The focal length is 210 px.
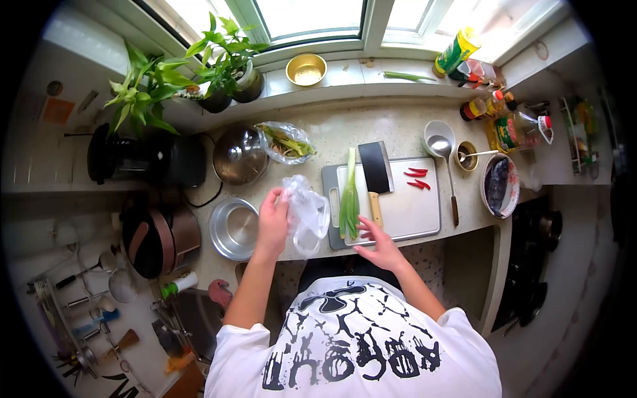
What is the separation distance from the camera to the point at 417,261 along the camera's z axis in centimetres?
143.3

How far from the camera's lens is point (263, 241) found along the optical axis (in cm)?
38.1

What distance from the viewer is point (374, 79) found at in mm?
536

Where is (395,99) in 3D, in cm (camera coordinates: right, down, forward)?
(29.8, -34.1, 63.9)

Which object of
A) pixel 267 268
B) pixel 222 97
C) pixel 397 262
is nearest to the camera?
pixel 267 268

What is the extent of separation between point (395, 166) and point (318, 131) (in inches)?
11.77

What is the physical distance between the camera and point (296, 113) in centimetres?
68.8

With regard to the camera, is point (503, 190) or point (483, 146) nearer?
point (503, 190)

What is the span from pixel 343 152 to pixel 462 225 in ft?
1.868

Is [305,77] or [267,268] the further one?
[305,77]

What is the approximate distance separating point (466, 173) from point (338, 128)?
1.791 ft

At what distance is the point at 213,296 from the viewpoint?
0.742 meters

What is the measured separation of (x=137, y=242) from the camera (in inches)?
18.68

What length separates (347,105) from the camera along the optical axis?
669mm

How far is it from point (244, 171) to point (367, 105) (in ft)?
1.657

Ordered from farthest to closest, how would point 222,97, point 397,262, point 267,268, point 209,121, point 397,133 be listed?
point 397,133 → point 209,121 → point 222,97 → point 397,262 → point 267,268

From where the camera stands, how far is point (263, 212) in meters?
0.396

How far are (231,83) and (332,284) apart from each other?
63.3cm

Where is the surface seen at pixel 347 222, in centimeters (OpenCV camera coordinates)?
(11.4, 9.3, 66.8)

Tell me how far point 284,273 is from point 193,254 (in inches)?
34.89

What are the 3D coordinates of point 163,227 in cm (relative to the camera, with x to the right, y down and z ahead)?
(-48.9, 10.9, 53.8)

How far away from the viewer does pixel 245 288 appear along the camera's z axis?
1.211ft

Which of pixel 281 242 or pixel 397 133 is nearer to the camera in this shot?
pixel 281 242
